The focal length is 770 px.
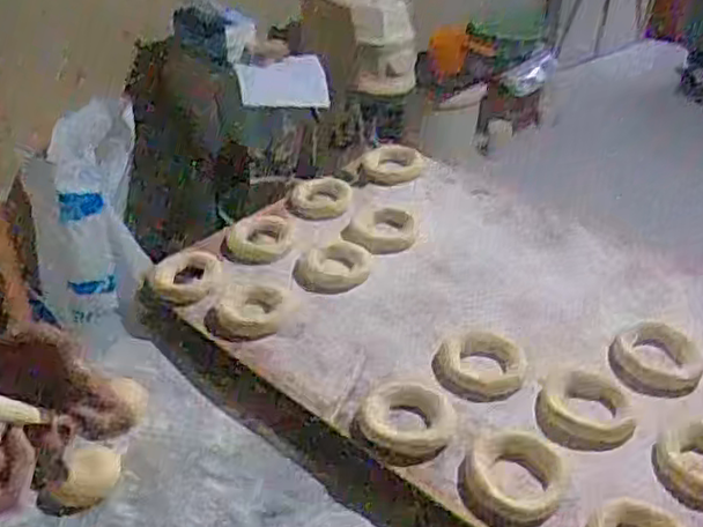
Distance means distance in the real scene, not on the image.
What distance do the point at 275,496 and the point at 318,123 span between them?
0.45 metres

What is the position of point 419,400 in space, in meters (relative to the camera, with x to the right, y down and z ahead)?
(0.059, 0.119, 0.671)

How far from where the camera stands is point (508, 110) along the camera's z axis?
99.2 cm

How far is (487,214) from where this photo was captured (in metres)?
0.91

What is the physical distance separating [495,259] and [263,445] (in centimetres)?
33.2

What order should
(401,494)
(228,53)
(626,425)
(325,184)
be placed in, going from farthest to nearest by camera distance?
(325,184)
(228,53)
(626,425)
(401,494)

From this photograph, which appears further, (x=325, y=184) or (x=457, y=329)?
(x=325, y=184)

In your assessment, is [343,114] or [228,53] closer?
[228,53]

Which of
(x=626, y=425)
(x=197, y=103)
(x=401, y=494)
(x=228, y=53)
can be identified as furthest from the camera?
(x=197, y=103)

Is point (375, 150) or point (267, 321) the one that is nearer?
point (267, 321)

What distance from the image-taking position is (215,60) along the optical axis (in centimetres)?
72.7

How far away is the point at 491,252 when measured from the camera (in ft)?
2.77

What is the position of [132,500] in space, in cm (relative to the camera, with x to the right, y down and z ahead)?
(-17.6, 19.0, 61.6)

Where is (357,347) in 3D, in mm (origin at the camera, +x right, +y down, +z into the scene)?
(6, 79, 727)

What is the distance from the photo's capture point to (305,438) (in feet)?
2.10

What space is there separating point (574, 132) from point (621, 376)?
1.320 feet

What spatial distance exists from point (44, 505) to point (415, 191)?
54.6 centimetres

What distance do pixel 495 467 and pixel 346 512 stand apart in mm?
123

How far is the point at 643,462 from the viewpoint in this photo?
2.050 ft

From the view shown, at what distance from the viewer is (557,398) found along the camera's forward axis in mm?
681

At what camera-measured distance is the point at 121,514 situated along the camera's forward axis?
60.6 cm

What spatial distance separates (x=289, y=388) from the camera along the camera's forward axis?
0.68 meters

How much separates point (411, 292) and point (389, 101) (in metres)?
0.24
